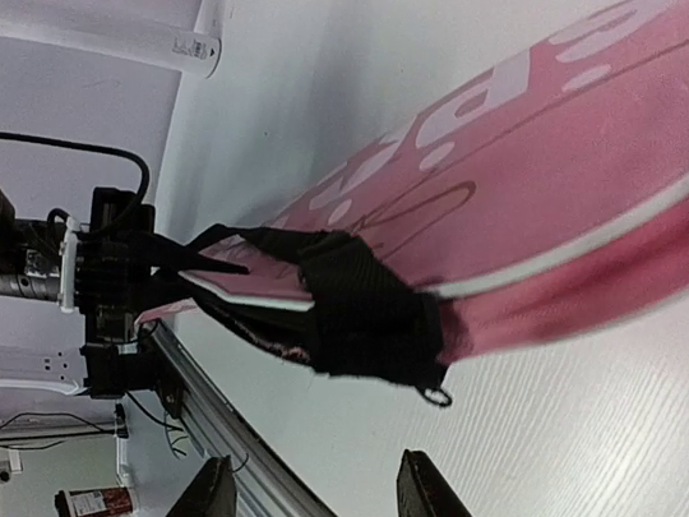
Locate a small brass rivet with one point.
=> No small brass rivet in this image.
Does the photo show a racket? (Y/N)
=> N.
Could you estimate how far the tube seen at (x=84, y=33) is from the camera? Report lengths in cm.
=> About 45.9 cm.
